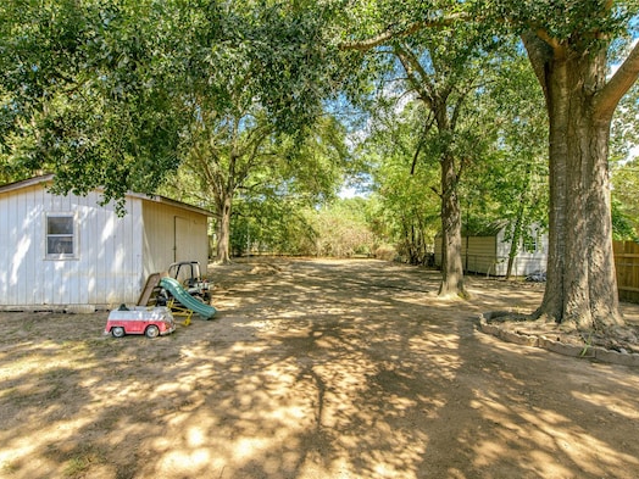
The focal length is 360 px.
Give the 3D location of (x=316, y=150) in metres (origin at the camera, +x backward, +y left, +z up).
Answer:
(-16.17, 0.15, 4.05)

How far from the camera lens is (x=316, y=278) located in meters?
14.4

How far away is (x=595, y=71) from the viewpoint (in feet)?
18.7

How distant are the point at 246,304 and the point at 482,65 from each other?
7.52 metres

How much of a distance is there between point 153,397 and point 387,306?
234 inches

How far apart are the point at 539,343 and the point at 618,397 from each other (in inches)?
67.8

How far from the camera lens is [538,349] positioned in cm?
521

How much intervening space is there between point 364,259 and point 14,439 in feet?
86.0

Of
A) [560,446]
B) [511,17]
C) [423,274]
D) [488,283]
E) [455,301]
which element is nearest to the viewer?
[560,446]

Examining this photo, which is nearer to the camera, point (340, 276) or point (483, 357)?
point (483, 357)

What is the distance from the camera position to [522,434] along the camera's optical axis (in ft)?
9.46

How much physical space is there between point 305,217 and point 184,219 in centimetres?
1623

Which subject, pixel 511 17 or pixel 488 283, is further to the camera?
pixel 488 283

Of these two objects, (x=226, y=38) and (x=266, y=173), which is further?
(x=266, y=173)

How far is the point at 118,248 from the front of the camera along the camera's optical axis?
7.54 metres

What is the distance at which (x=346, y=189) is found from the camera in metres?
23.4

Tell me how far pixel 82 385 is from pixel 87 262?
463cm

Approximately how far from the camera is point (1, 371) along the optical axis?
13.3ft

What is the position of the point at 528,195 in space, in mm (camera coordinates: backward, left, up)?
(-12700, -7360, 1550)

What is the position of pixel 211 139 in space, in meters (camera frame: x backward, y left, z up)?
(-15.05, 4.61, 4.26)

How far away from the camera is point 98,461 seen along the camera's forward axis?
244 centimetres

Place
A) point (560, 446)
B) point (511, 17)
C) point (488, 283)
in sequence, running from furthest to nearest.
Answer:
point (488, 283) → point (511, 17) → point (560, 446)

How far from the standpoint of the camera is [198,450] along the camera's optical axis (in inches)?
102
